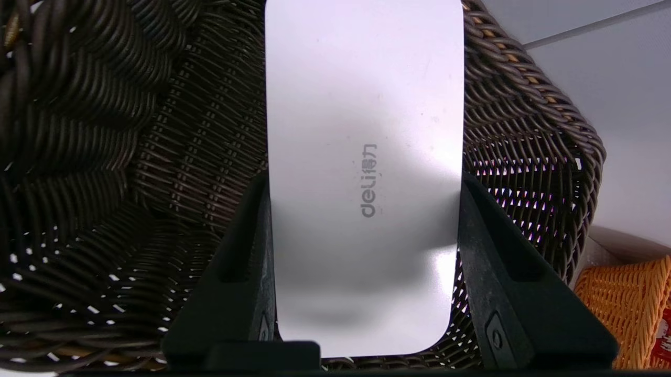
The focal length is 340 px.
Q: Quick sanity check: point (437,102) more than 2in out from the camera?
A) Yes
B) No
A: A
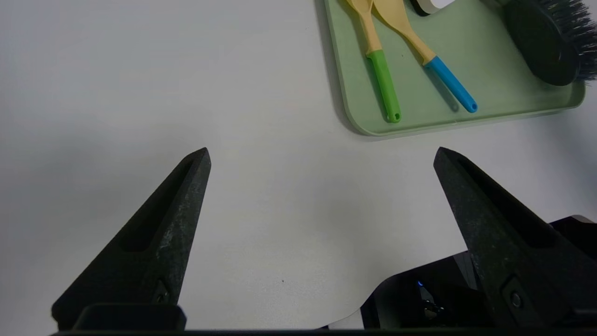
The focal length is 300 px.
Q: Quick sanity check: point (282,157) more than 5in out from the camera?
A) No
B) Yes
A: B
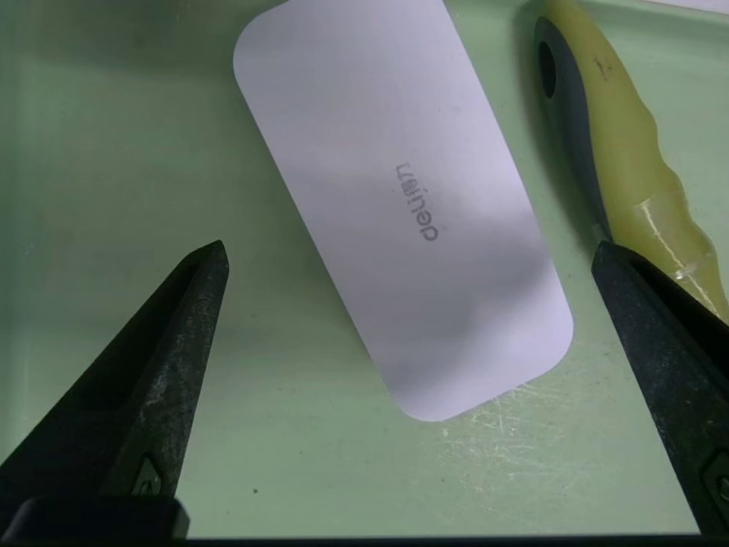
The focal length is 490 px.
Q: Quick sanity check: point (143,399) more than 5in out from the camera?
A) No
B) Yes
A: A
